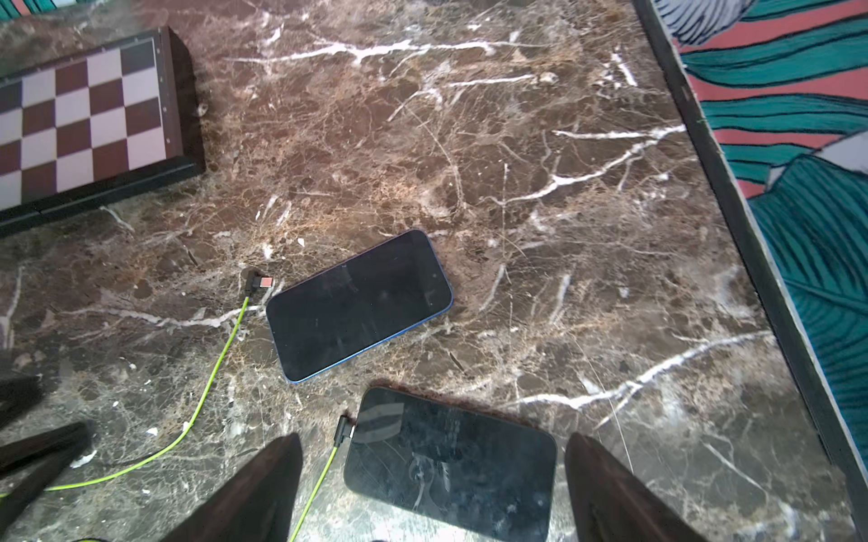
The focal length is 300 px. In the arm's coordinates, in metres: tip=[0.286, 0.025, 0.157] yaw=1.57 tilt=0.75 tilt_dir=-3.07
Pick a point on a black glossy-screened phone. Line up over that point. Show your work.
Black glossy-screened phone: at (456, 465)
Spot straight below the gripper: (443, 405)
Error right in the picture ~ 0.009 m
Error up in the picture ~ -0.038 m
Picture right, in the arm's axes = (cos(yaw), sin(yaw)) = (cos(1.57), sin(1.57)) = (0.001, 1.000)
Picture up, in the arm's axes = (-sin(yaw), cos(yaw)) = (-1.000, 0.001)
Move = error right * picture right + error up * picture up = 0.009 * (0.001, 1.000) + (-0.038) * (-1.000, 0.001) = (0.038, 0.009) m
Target = tip + move = (0.286, 0.025) + (0.038, 0.009) = (0.324, 0.034) m
Length of the move = sqrt(0.038**2 + 0.009**2) = 0.039 m
Lined up before the move (within 0.02 m)? 0.039 >= 0.02, so no
